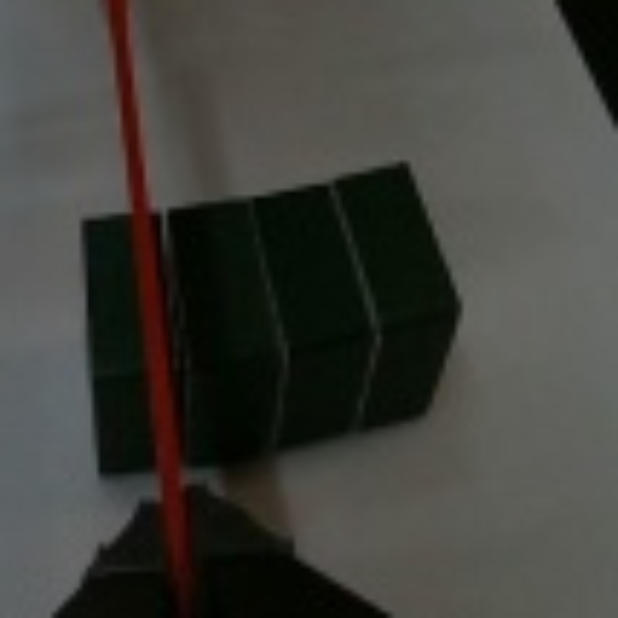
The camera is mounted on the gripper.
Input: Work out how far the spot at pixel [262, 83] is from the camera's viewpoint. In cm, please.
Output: It's 29.7 centimeters away.
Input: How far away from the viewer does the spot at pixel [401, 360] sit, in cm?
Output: Looks like 22.4 centimeters.
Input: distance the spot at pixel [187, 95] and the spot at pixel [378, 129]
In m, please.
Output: Close to 0.061 meters.
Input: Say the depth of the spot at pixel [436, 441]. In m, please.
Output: I'd estimate 0.245 meters.
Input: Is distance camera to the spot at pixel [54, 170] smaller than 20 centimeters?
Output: no
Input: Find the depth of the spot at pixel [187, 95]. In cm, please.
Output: 29.1 centimeters.
